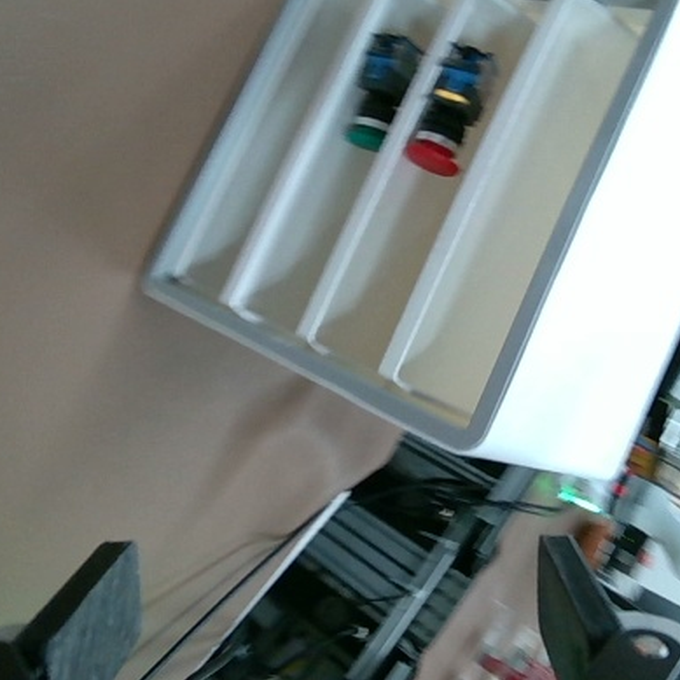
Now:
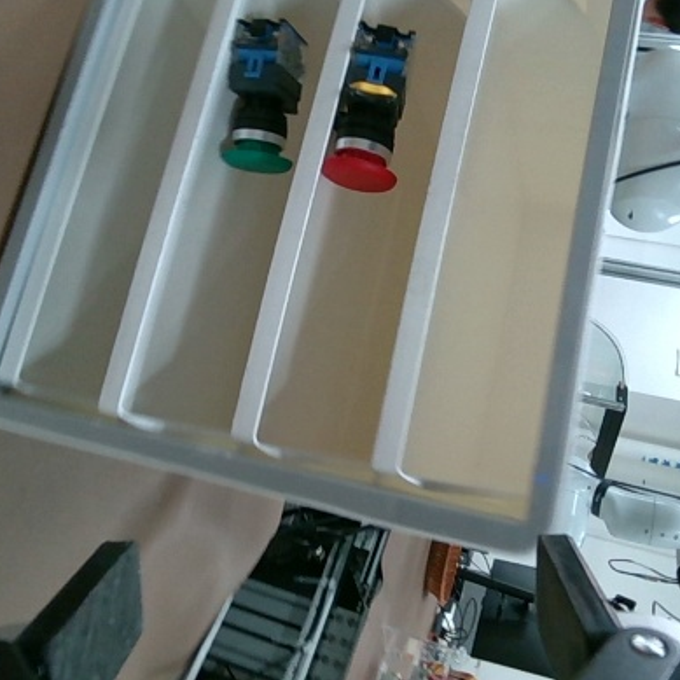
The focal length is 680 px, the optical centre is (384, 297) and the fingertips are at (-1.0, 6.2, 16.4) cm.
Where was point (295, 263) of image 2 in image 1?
[367, 218]
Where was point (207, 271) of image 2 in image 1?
[317, 219]
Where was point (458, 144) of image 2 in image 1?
[495, 144]
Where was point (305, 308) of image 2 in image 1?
[378, 258]
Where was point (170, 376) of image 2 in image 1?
[278, 291]
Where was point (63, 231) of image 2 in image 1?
[229, 176]
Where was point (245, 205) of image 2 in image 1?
[357, 174]
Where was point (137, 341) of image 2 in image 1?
[255, 258]
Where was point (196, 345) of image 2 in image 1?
[298, 271]
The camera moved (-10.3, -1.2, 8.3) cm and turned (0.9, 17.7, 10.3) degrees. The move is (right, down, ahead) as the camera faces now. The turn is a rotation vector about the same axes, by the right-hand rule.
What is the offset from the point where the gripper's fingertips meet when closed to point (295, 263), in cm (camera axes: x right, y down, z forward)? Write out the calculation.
Match in image 1: (367, 218)
Lens distortion: small
With the camera's turn undone = (367, 218) rotated by (-0.9, -17.7, -10.3) degrees = (135, 249)
Disparity in x = 135 − 295 = -160 px
Pixels from centre = 135 − 384 = -249 px
Depth = (focal length × move right − pixels from centre × move ahead) ÷ disparity = (680 × (-10.3) − (-249) × 8.3) ÷ (-160) = (-7004 − (-2066.7)) ÷ (-160) = -4937.3 ÷ (-160) = 30.9 cm
Right of the camera = (x − centre x) × depth ÷ focal length = (295 − 384) × 30.9 ÷ 680 = -4.0 cm
Down from the camera = (y − centre y) × depth ÷ focal length = (263 − 297) × 30.9 ÷ 680 = -1.5 cm
From the fingertips = (right, down, depth) − fingertips = (-4.0, -1.5, 30.9) − (-1.0, 6.2, 16.4) = (-3.0, -7.7, 14.5) cm
Is that point where the fingertips would close? no
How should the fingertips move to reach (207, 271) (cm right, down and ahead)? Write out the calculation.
Match in image 1: (317, 219)
Lens distortion: small
With the camera's turn undone = (317, 219) rotated by (-0.9, -17.7, -10.3) degrees = (79, 258)
Disparity in x = 79 − 207 = -128 px
Pixels from centre = 79 − 384 = -305 px
Depth = (focal length × move right − pixels from centre × move ahead) ÷ disparity = (680 × (-10.3) − (-305) × 8.3) ÷ (-128) = (-7004 − (-2531.5)) ÷ (-128) = -4472.5 ÷ (-128) = 34.9 cm
Right of the camera = (x − centre x) × depth ÷ focal length = (207 − 384) × 34.9 ÷ 680 = -9.1 cm
Down from the camera = (y − centre y) × depth ÷ focal length = (271 − 297) × 34.9 ÷ 680 = -1.3 cm
From the fingertips = (right, down, depth) − fingertips = (-9.1, -1.3, 34.9) − (-1.0, 6.2, 16.4) = (-8.1, -7.5, 18.5) cm
Is that point where the fingertips would close? no
